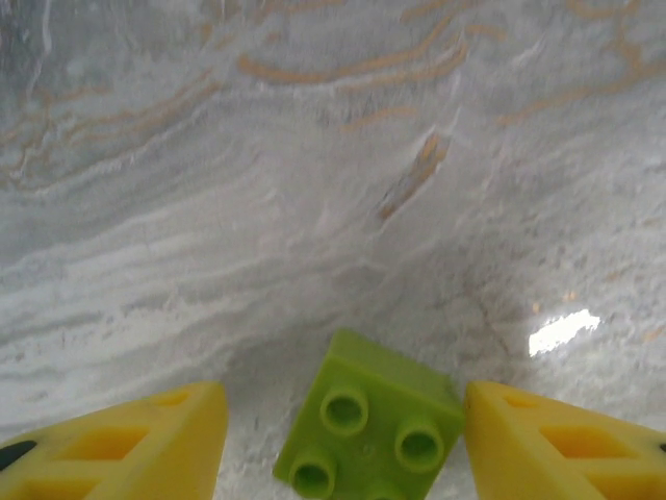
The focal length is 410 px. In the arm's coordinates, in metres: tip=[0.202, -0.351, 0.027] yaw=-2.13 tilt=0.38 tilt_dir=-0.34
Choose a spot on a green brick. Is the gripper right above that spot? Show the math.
Green brick: pixel (378, 427)
Spot straight below the gripper: (343, 404)
Error right in the picture ≈ 0.008 m
Error up in the picture ≈ 0.000 m
Picture right, in the arm's axes = (cos(yaw), sin(yaw)) = (cos(-2.13), sin(-2.13)) = (-0.531, -0.848)
Picture up, in the arm's axes = (-sin(yaw), cos(yaw)) = (0.848, -0.531)
Move = error right × picture right + error up × picture up = 0.008 × (-0.531, -0.848) + 0.000 × (0.848, -0.531) = (-0.004, -0.007) m
New position = tip + move = (0.202, -0.351) + (-0.004, -0.007) = (0.198, -0.358) m
Length of the move = √((-0.004)² + (-0.007)²) = 0.008 m
Lined up (within 0.02 m)? 0.008 < 0.02, so yes
